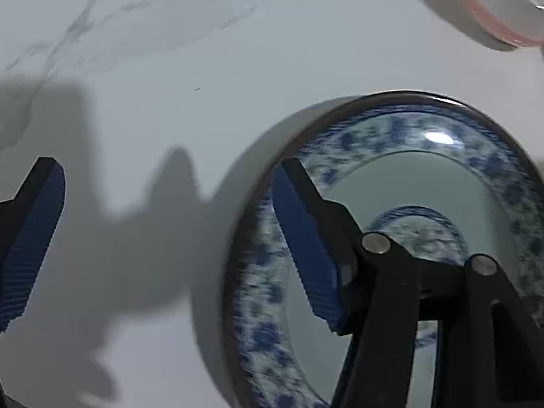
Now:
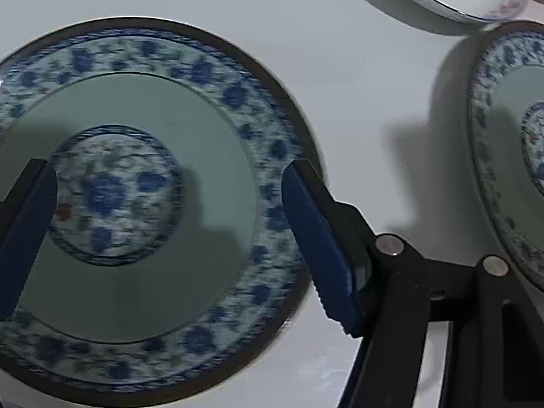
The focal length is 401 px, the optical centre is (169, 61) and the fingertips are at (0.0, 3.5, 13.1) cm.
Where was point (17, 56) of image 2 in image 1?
[337, 113]
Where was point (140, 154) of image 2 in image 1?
[442, 239]
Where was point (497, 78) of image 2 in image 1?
out of view
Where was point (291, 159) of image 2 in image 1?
[543, 256]
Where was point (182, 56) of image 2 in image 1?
[481, 148]
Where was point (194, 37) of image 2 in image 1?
[492, 130]
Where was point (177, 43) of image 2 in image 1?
[480, 133]
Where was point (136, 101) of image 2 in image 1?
[438, 184]
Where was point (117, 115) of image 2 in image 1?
[423, 196]
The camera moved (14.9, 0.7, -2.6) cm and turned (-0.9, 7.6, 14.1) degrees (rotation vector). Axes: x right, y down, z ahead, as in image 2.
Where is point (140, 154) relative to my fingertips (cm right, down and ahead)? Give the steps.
Match in image 1: (442, 239)
Lens distortion: too large to triangulate
Estimated depth ≈ 19.9 cm
Right of the camera = (x - centre x) × depth / focal length = (140 - 169) × 19.9 / 401 = -1.4 cm
Down from the camera = (y - centre y) × depth / focal length = (154 - 61) × 19.9 / 401 = 4.6 cm
From the fingertips = (right, down, depth) - fingertips = (-1.4, 4.6, 19.9) - (0.0, 3.5, 13.1) = (-1.4, 1.1, 6.8) cm
Between the fingers? no
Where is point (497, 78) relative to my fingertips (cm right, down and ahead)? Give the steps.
Match in image 1: out of view, so can't triangulate
Estimated depth ≈ 19.8 cm
Right of the camera ≈ 21.6 cm
Down from the camera ≈ 1.2 cm
From the fingertips = (right, down, depth) - fingertips = (21.6, 1.2, 19.8) - (0.0, 3.5, 13.1) = (21.6, -2.3, 6.7) cm
Between the fingers? no
